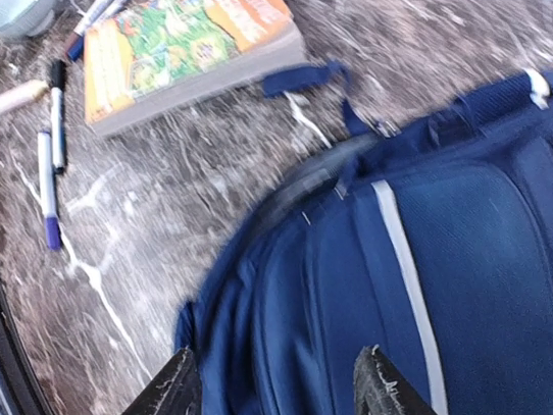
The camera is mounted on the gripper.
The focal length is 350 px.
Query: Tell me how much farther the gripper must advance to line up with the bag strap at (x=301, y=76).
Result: about 23.6 centimeters
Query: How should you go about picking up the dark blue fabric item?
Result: Pinch a fold or strap firmly and lift slowly.
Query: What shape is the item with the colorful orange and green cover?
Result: It is a thick rectangular block.
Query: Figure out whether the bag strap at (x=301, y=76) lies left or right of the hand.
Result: right
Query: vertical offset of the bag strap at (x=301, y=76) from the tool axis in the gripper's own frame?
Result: up: 5.2 centimeters
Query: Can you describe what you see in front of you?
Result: A dark blue fabric bag with a pale stripe lies on a brown-grey marbled surface, near a thick book-like item with a colorful cover and several pens or markers, with my dark gripper fingertips at the bottom edge.
